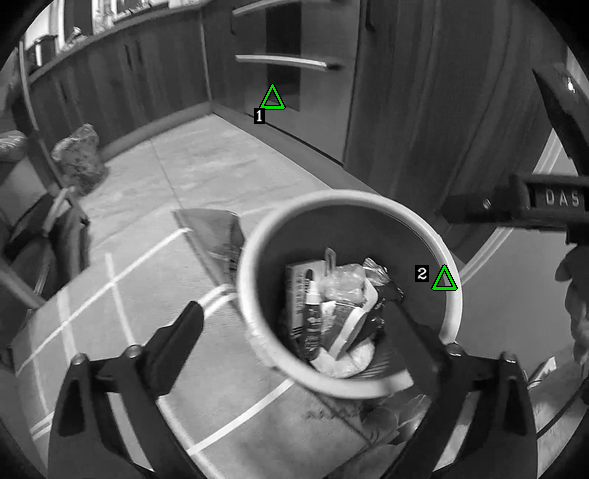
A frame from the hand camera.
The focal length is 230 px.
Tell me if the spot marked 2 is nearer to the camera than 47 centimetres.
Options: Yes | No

Yes

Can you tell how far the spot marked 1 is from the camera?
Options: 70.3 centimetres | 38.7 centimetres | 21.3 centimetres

70.3 centimetres

